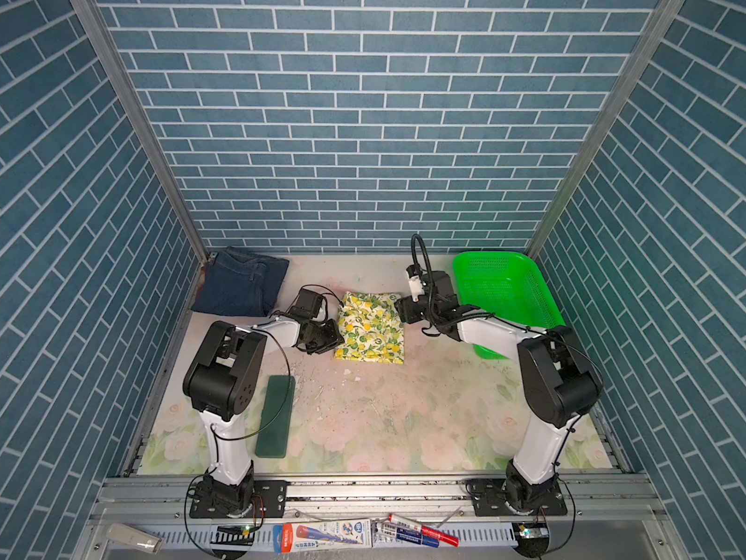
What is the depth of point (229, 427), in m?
0.555
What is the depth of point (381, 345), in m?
0.980
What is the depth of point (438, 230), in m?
1.201
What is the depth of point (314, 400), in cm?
89.9
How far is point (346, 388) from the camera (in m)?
0.923
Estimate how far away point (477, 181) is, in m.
1.053
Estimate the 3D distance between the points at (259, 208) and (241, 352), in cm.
71.1
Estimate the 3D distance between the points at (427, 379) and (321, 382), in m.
0.288
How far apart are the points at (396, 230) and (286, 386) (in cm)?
63.7
